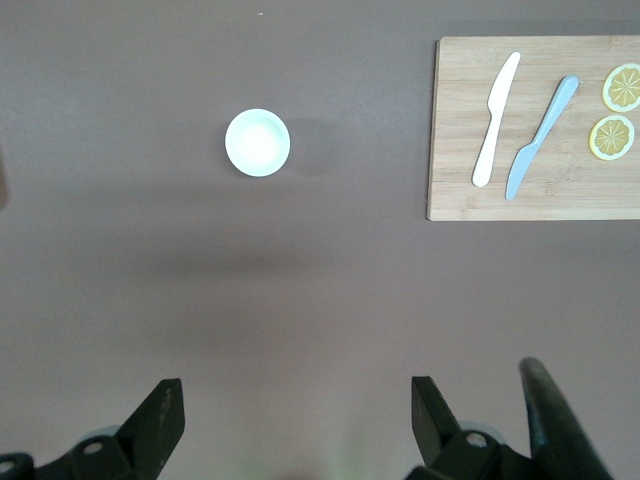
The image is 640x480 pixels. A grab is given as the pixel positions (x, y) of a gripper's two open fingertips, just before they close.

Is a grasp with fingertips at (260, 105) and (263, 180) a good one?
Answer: Yes

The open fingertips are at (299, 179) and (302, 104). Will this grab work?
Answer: No

